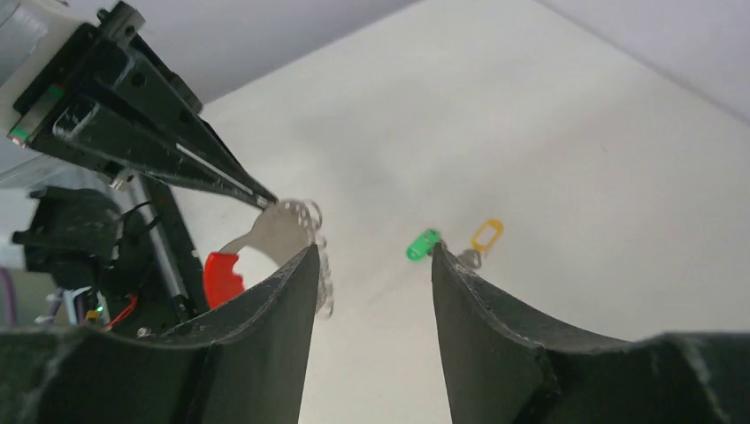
the yellow-orange key offset from gripper (L/R):
Right 14 centimeters.
fingertip plane to the yellow-orange key:
20 centimeters.
